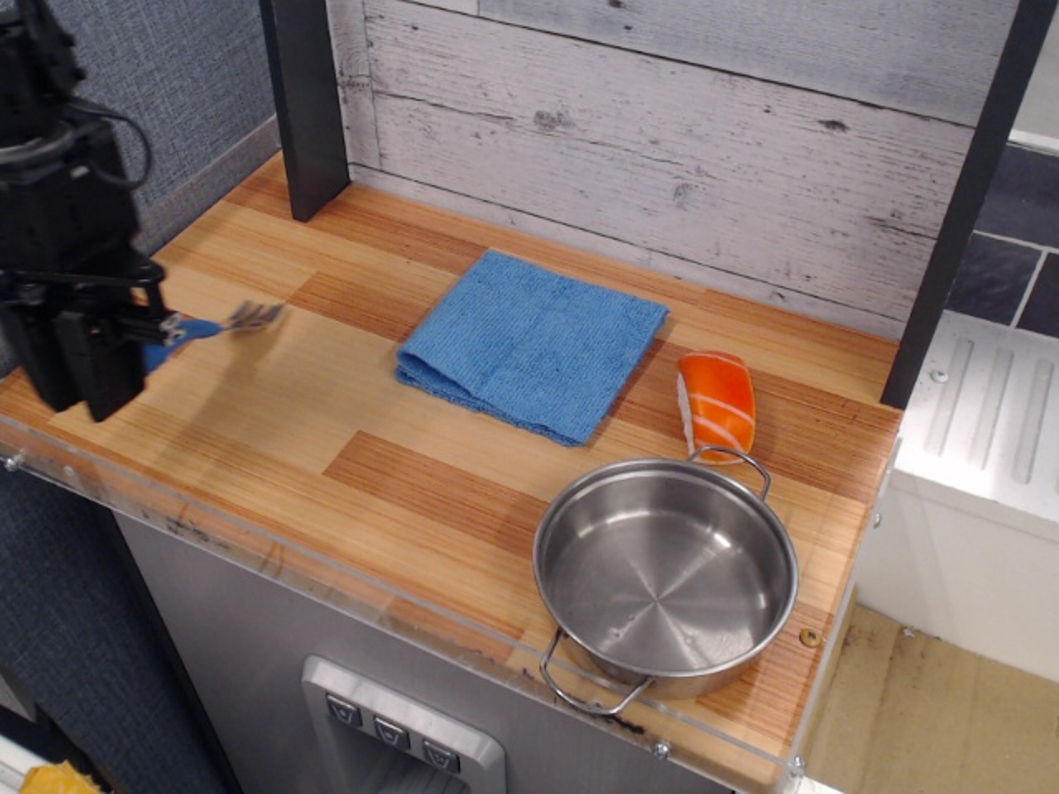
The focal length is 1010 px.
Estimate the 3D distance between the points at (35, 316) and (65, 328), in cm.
2.2
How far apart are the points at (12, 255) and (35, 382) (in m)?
0.057
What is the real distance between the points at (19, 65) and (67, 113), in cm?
4.7
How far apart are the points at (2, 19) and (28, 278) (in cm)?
9.1
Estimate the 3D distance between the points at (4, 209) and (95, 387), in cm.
7.2
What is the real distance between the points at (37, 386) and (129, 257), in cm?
7.4
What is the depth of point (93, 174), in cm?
37.0
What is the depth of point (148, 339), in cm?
37.1
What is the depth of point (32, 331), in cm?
38.6
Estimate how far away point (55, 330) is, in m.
0.396
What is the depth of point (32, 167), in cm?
34.5
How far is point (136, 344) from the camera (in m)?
0.398
